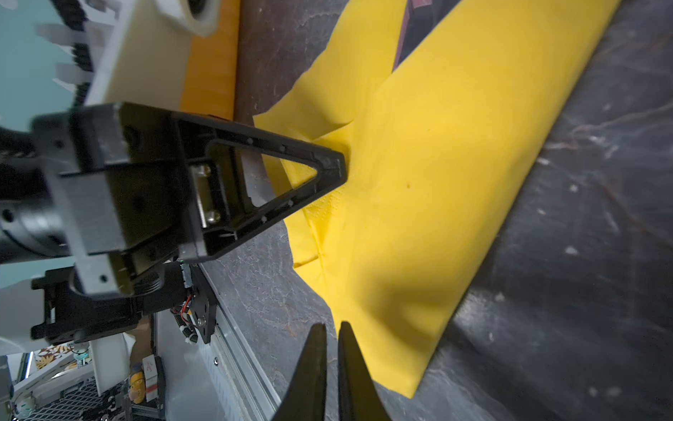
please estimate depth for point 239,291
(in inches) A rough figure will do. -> 10 in
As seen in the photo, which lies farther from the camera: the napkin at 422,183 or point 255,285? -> point 255,285
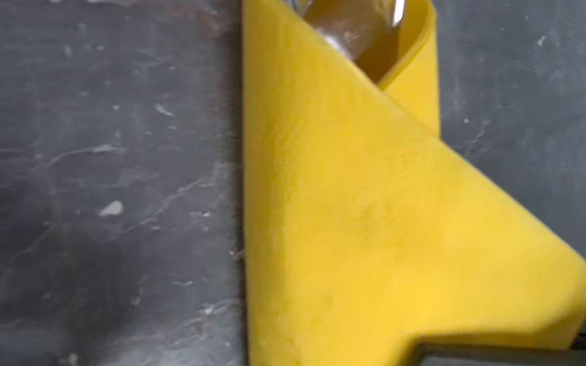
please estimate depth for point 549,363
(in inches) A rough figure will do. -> 5 in
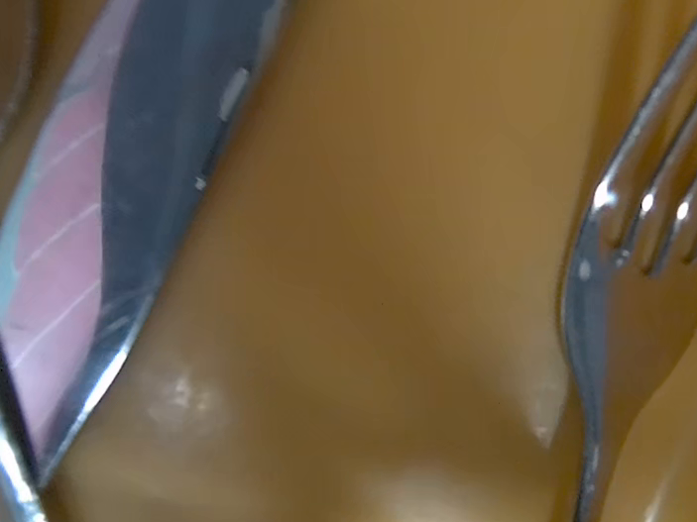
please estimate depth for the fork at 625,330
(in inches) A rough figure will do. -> 3 in
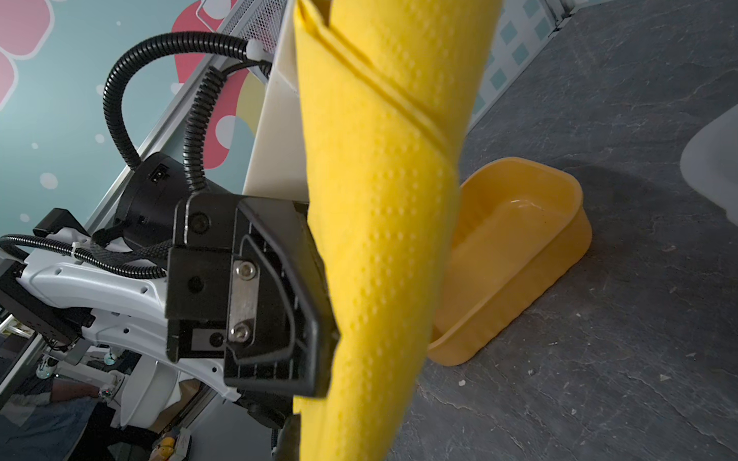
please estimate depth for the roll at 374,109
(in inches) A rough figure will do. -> 2 in
